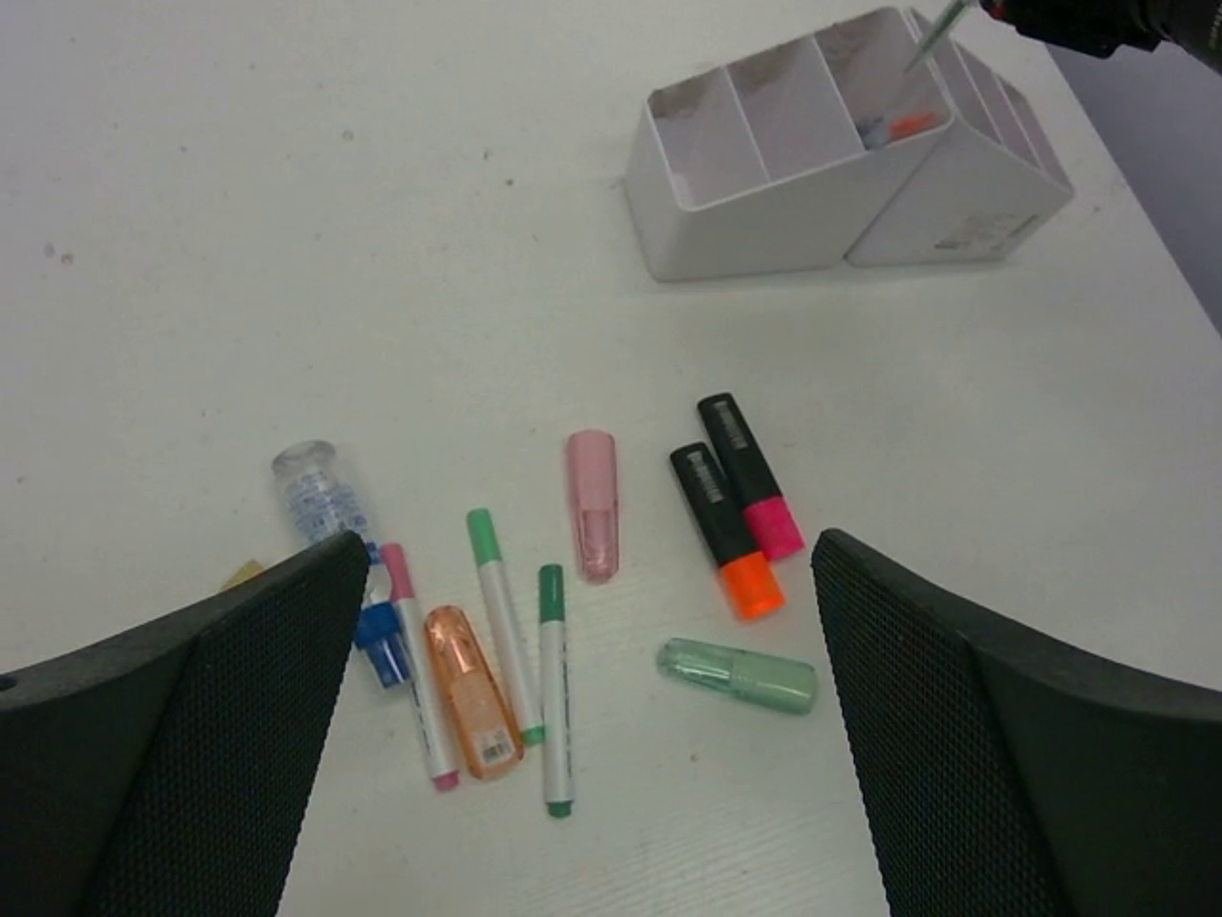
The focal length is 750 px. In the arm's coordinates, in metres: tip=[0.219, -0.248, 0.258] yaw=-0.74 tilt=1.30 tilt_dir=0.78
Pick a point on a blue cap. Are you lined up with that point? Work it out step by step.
Blue cap: pixel (379, 631)
Where the gripper would land if lowered straight down: (507, 728)
Error right in the image ≈ -0.063 m
Error up in the image ≈ 0.041 m
Image right, in the arm's axes = (cos(yaw), sin(yaw)) = (cos(-0.74), sin(-0.74)) = (0.738, -0.674)
Image up, in the arm's axes = (-sin(yaw), cos(yaw)) = (0.674, 0.738)
Move = error right * image right + error up * image up = -0.063 * (0.738, -0.674) + 0.041 * (0.674, 0.738) = (-0.019, 0.073) m
Target = tip + move = (0.219, -0.248) + (-0.019, 0.073) = (0.200, -0.175) m
Distance to move = sqrt((-0.019)^2 + 0.073^2) = 0.075 m
Lined up (within 0.02 m)? 0.075 >= 0.02, so no
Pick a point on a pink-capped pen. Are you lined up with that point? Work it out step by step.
Pink-capped pen: pixel (592, 447)
Where the gripper would land if lowered straight down: (507, 728)
Error right in the image ≈ 0.038 m
Error up in the image ≈ 0.151 m
Image right, in the arm's axes = (cos(yaw), sin(yaw)) = (cos(-0.74), sin(-0.74)) = (0.738, -0.674)
Image up, in the arm's axes = (-sin(yaw), cos(yaw)) = (0.674, 0.738)
Move = error right * image right + error up * image up = 0.038 * (0.738, -0.674) + 0.151 * (0.674, 0.738) = (0.130, 0.086) m
Target = tip + move = (0.219, -0.248) + (0.130, 0.086) = (0.349, -0.162) m
Distance to move = sqrt(0.130^2 + 0.086^2) = 0.156 m
Lined up (within 0.02 m)? 0.156 >= 0.02, so no
